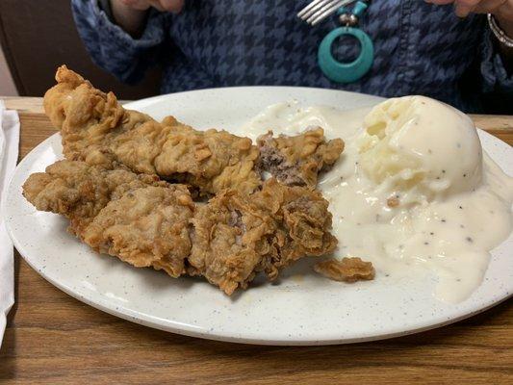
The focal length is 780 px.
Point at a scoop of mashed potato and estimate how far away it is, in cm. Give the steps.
Position in the image: (420, 148)
Edges: (362, 134), (481, 165)
Span in pixels = sqrt((481 - 362)^2 + (165 - 134)^2) = 123 px
True span ≈ 7.8 cm
Distance from the camera = focal length * true span / span in pixels = 780 * 7.8 / 123 = 49.5 cm
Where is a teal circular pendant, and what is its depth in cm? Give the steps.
Position in the image: (346, 67)
Edges: (321, 69), (371, 42)
Span in pixels = sqrt((371 - 321)^2 + (69 - 42)^2) = 57 px
True span ≈ 4.4 cm
Distance from the camera = focal length * true span / span in pixels = 780 * 4.4 / 57 = 60.2 cm
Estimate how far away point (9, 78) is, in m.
0.76
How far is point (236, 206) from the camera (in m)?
0.46
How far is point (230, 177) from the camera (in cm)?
49.7
